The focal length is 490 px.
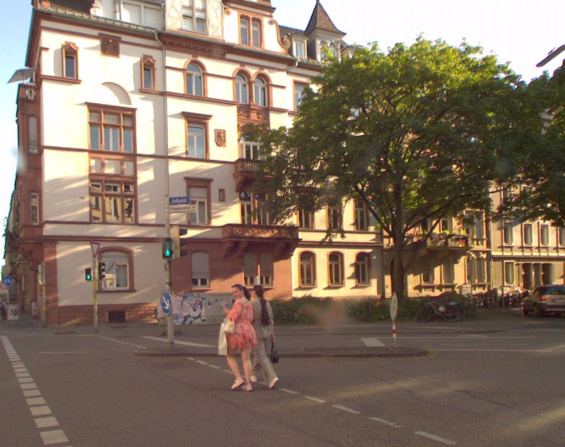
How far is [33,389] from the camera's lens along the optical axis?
24.2 ft

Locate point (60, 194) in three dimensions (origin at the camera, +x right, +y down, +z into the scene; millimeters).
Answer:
(-12231, -1629, 25813)

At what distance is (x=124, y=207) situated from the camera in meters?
27.7

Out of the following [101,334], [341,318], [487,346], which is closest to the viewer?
[487,346]

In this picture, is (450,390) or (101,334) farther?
(101,334)

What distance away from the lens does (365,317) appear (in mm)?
23696

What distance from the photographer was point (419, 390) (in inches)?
305

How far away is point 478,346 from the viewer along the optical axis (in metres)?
13.5

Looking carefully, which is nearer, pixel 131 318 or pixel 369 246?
pixel 131 318

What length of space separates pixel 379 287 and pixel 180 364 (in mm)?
28295

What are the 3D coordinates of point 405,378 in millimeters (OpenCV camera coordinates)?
(2113, 2701, 8792)

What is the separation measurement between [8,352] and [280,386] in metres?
9.39

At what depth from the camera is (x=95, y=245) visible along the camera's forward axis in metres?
21.5

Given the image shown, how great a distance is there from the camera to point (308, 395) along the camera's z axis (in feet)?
23.6

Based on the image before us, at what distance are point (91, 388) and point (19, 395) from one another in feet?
3.66

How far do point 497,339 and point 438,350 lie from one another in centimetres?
479

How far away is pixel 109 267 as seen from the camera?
2210cm

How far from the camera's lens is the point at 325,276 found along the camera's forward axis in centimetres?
3460

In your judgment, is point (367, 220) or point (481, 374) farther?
point (367, 220)

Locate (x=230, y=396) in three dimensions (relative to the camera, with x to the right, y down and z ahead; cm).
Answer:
(-81, 257, 716)

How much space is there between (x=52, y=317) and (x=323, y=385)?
21.0 m

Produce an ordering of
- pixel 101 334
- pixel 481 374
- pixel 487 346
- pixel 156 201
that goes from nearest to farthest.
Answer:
1. pixel 481 374
2. pixel 487 346
3. pixel 101 334
4. pixel 156 201

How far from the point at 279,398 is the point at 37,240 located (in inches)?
928
